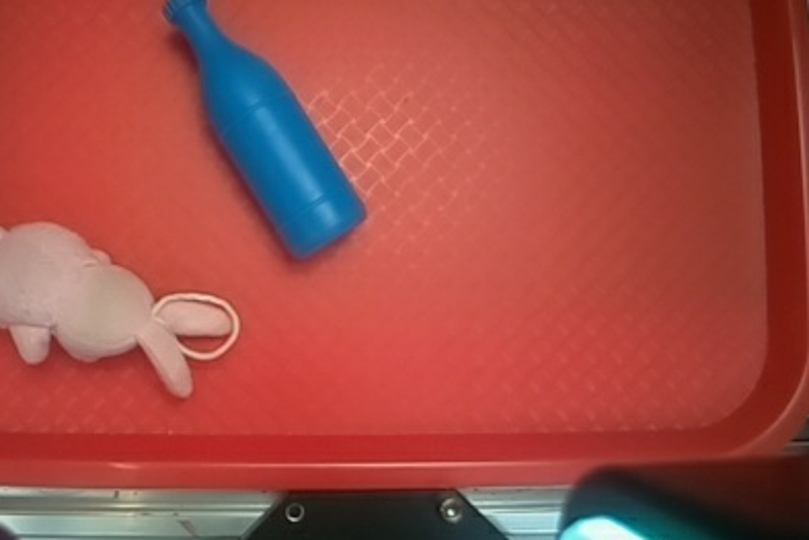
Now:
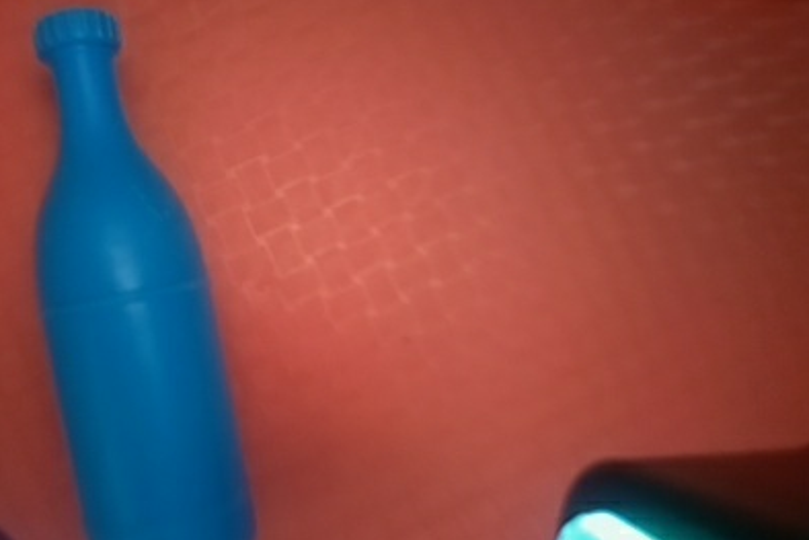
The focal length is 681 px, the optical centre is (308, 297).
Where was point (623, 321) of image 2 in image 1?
[521, 49]
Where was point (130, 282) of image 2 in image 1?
[253, 100]
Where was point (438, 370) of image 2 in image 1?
[428, 111]
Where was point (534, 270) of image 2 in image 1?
[460, 40]
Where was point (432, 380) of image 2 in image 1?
[427, 118]
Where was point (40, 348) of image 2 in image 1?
[216, 174]
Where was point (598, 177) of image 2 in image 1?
out of view
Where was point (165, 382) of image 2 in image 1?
[290, 141]
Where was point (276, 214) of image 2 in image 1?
[310, 62]
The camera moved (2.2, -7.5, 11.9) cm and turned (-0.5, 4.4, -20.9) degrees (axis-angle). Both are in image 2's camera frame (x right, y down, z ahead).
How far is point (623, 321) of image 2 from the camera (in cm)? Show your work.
Same point in image 1: (521, 49)
Lens distortion: small
Without the rotation = (521, 49) rotated by (0.5, -4.4, 20.9) degrees = (540, 130)
Shift in y = 130 - 321 = -191 px
Pixels from centre = 130 - 297 = -167 px
Depth = (focal length * move down - pixels from centre * move ahead) / shift = (681 * (-7.5) - (-167) * 11.9) / (-191) = (-5107.5 - (-1987.3)) / (-191) = -3120.2 / (-191) = 16.3 cm
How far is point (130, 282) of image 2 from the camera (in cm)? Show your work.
Same point in image 1: (253, 100)
Lens distortion: small
Without the rotation = (253, 100) rotated by (0.5, -4.4, 20.9) degrees = (277, 76)
Shift in y = 76 - 282 = -206 px
Pixels from centre = 76 - 297 = -221 px
Depth = (focal length * move down - pixels from centre * move ahead) / shift = (681 * (-7.5) - (-221) * 11.9) / (-206) = (-5107.5 - (-2629.9)) / (-206) = -2477.6 / (-206) = 12.0 cm
